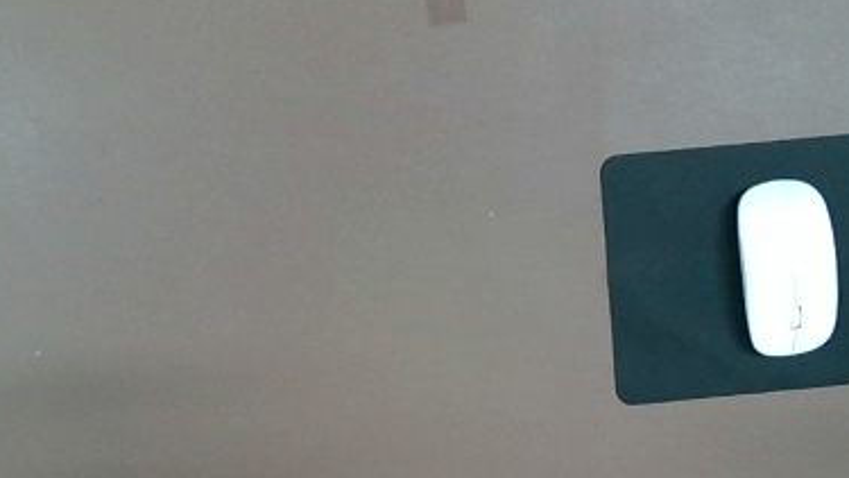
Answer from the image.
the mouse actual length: 11.2 cm
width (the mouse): 5.9 cm
